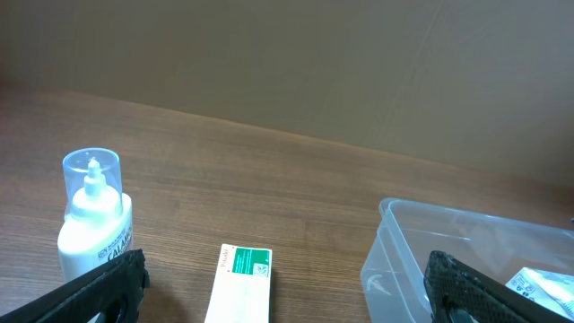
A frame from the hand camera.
**Question:** Which side would I find the container at (x=500, y=245) on relative to my fingers, left or right?
A) left
B) right
**Answer:** B

**Question:** how far forward must the claw go to be level with the small bottle at (x=94, y=238)
A) 74 millimetres
B) 46 millimetres
C) 28 millimetres
D) 18 millimetres
**Answer:** A

**Question:** Is the small bottle at (x=94, y=238) located at the right of the gripper, in this picture?
A) Yes
B) No
**Answer:** B

**Question:** How far from the camera would you say the container at (x=500, y=245) is?
A) 167 millimetres
B) 318 millimetres
**Answer:** B

